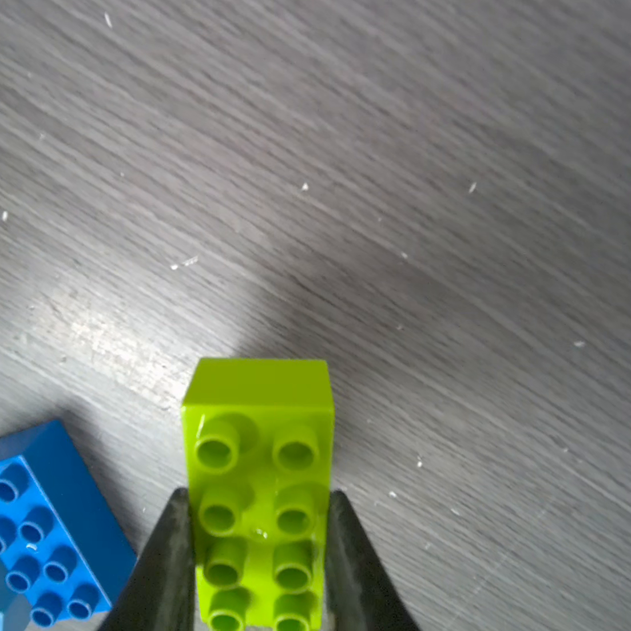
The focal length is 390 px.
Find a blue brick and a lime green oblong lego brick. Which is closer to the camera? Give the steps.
Blue brick: pixel (27, 489), depth ≈ 12.7 cm
Lime green oblong lego brick: pixel (256, 405), depth ≈ 7.7 cm
Compare the depths: 7.7 < 12.7
Closer to the camera: lime green oblong lego brick
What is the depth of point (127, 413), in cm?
13.5
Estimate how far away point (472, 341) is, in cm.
11.4
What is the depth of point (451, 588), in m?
0.138
